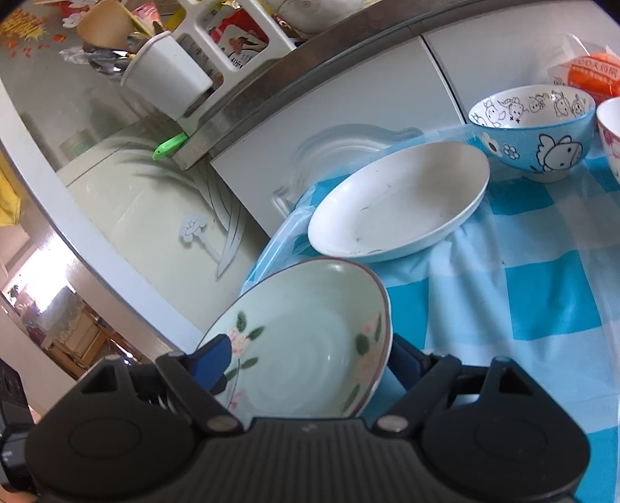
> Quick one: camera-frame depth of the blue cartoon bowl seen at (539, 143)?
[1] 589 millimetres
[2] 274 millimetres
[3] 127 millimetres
[3]
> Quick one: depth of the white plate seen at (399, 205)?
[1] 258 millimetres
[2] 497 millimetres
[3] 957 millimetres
[1]
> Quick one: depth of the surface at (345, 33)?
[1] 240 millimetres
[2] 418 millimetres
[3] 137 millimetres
[1]
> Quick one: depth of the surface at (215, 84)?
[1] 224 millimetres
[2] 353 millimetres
[2]
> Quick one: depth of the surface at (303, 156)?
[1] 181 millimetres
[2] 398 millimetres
[2]
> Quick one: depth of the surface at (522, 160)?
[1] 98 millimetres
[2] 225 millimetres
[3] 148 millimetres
[3]
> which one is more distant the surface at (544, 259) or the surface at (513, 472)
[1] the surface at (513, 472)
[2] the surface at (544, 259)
[2]
